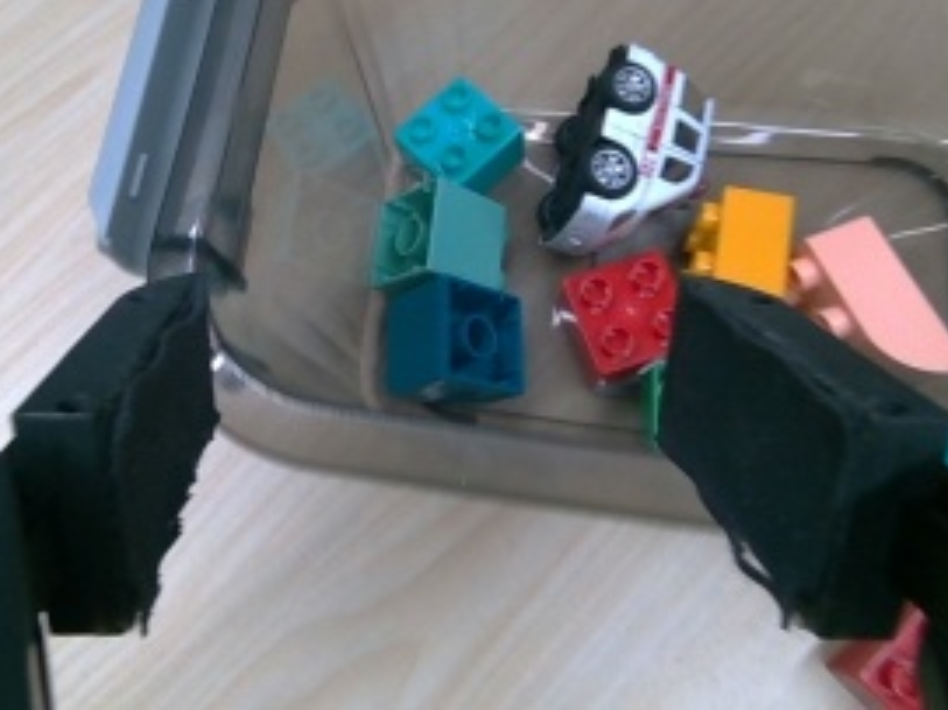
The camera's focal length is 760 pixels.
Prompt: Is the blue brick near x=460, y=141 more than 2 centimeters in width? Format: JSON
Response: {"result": true}

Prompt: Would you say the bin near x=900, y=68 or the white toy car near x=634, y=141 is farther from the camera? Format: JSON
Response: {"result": "bin"}

